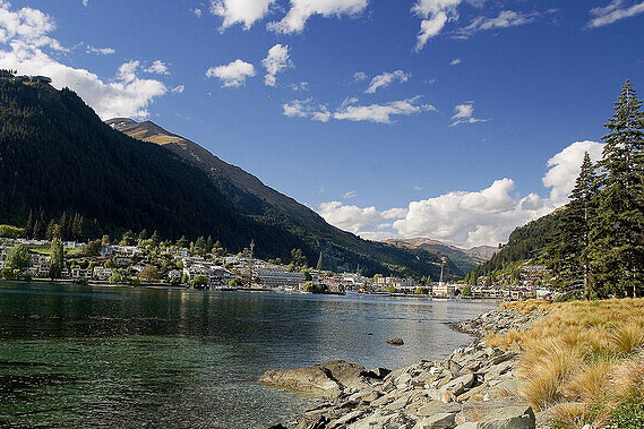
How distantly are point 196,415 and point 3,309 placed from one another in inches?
1796

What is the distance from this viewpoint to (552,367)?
39.9 ft

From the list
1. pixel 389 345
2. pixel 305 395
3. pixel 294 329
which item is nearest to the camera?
pixel 305 395

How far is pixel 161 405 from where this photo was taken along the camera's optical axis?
1753 cm

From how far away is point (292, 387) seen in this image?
23.3 m

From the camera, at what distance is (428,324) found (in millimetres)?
71382

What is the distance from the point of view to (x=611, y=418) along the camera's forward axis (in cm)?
875

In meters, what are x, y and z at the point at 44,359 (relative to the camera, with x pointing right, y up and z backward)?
(-14.61, -7.68, -24.66)

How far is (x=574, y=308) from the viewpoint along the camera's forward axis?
1508 inches

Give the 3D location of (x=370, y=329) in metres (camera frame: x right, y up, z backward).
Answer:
(4.76, -13.04, -58.41)

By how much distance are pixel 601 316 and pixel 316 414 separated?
15.1 meters

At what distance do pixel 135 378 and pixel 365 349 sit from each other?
22006 millimetres

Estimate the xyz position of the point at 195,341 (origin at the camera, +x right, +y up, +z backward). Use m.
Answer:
(-9.69, -9.64, -37.29)

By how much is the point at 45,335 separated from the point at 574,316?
32353mm

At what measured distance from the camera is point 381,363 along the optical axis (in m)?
33.5

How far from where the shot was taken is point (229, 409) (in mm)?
18278

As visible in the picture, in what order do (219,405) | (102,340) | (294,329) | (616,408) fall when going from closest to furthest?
(616,408)
(219,405)
(102,340)
(294,329)

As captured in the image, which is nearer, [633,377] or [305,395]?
[633,377]

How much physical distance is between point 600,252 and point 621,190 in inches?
202

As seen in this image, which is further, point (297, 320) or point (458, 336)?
point (297, 320)

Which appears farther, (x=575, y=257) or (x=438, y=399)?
(x=575, y=257)

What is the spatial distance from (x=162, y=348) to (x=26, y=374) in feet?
39.7

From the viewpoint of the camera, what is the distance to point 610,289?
47.5 metres
